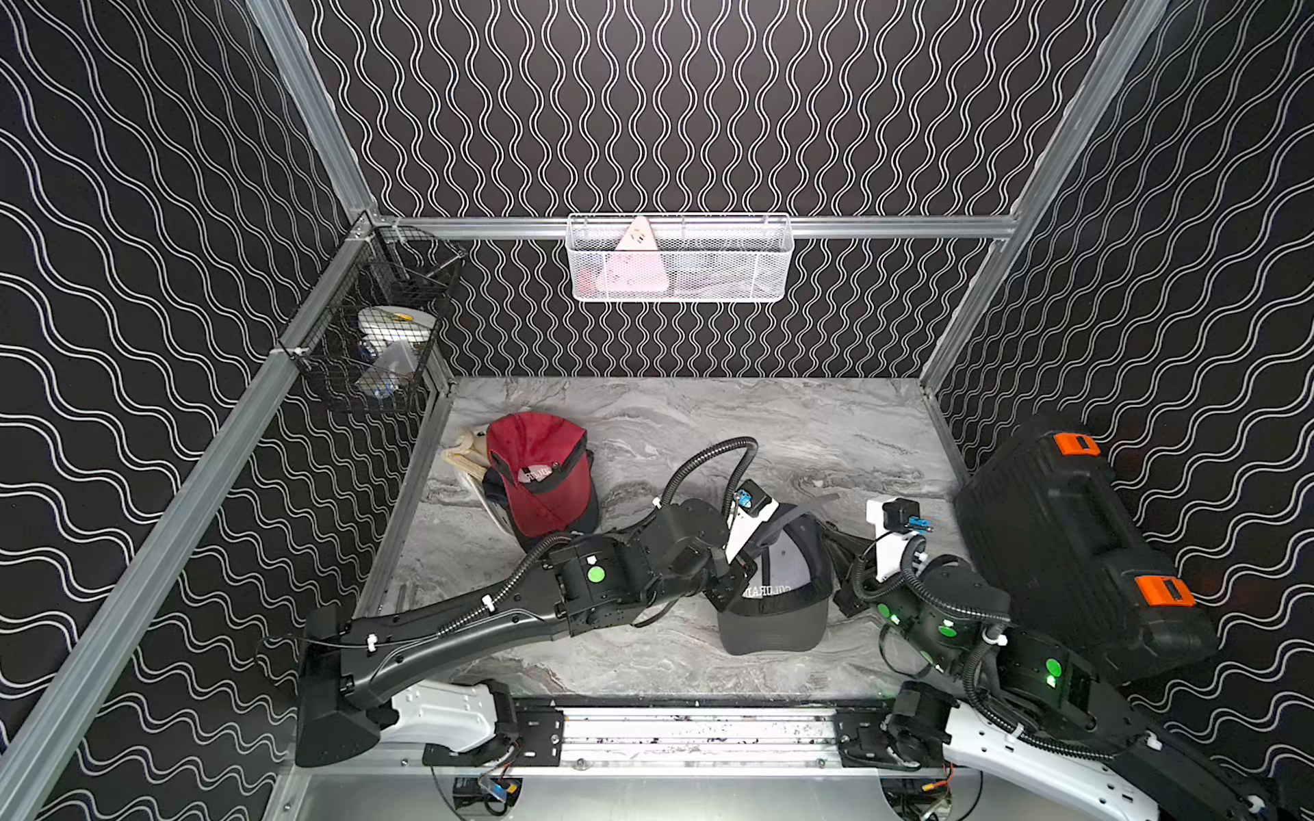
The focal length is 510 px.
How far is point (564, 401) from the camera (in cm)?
119.1
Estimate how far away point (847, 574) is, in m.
0.624
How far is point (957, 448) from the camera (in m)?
1.170
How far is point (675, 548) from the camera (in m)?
0.467
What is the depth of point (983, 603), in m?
0.462
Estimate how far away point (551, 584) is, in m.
0.461
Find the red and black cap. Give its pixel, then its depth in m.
(541, 466), 0.953 m
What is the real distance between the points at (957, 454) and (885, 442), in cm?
19.0
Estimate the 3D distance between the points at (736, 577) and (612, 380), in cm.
76.4
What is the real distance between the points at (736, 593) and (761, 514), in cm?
9.2
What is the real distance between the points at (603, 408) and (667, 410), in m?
0.147
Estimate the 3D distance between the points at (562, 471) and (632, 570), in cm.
47.3
